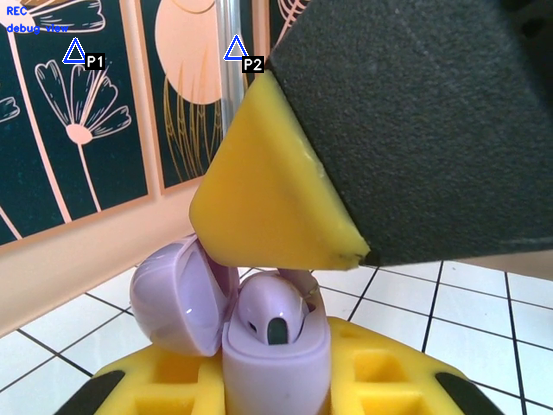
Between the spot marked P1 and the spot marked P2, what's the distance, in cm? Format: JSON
{"value_cm": 37.3}
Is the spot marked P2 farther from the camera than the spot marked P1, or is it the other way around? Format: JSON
{"value": "spot marked P2"}
